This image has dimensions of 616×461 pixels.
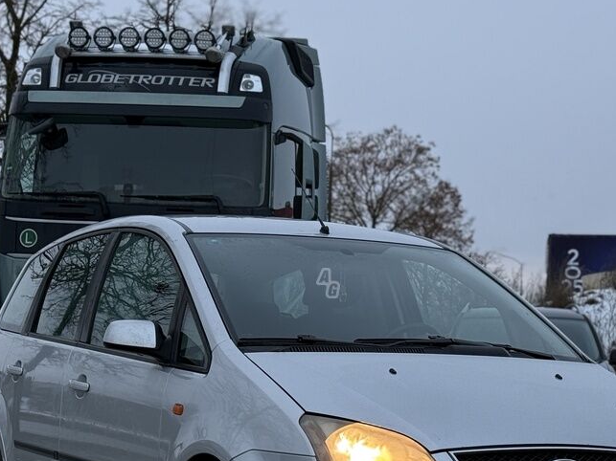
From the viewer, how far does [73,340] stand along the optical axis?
24.8ft

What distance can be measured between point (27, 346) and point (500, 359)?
8.60 feet

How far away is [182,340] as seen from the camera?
6582mm

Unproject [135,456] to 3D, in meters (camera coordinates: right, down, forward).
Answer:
(-0.68, 0.89, 6.67)

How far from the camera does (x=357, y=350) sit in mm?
6366

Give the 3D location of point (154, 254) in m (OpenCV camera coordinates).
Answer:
(-0.66, 0.10, 7.25)

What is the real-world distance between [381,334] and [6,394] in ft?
7.72

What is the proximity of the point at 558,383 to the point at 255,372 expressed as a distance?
3.74ft

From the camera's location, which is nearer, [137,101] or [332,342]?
[332,342]

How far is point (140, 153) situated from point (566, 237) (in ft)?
53.1

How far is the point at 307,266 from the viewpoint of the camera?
7.05 meters

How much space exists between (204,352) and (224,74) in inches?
336

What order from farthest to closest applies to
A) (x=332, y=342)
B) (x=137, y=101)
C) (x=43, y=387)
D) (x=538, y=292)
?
(x=538, y=292)
(x=137, y=101)
(x=43, y=387)
(x=332, y=342)

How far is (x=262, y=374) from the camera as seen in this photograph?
6.01 m

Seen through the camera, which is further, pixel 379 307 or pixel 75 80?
pixel 75 80

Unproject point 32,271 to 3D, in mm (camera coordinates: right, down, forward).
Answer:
(-1395, 206, 8578)

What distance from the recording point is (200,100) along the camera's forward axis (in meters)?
14.6

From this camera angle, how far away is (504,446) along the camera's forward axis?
5610 millimetres

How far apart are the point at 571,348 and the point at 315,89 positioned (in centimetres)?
999

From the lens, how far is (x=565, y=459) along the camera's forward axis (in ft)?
18.6

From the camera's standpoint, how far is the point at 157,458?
646cm

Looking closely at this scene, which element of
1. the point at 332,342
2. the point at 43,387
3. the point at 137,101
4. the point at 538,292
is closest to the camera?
the point at 332,342

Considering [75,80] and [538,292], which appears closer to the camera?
[75,80]
